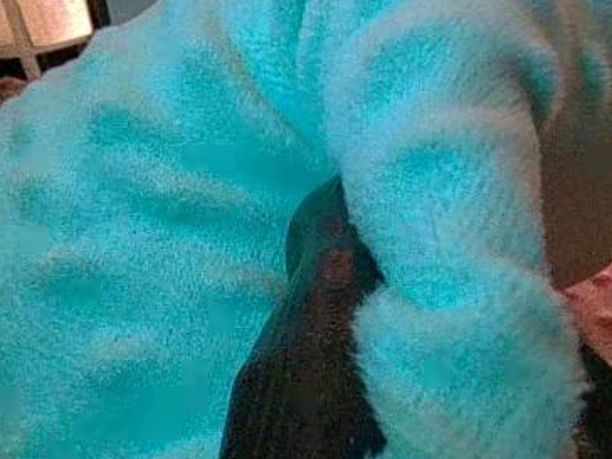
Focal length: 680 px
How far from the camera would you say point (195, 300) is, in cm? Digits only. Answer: 10.6
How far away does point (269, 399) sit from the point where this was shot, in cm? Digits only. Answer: 6.5
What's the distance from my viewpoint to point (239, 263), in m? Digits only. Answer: 0.107
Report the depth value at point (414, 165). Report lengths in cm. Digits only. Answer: 6.5
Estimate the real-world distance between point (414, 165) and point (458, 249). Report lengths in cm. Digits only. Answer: 0.9
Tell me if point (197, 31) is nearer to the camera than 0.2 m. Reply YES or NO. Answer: YES
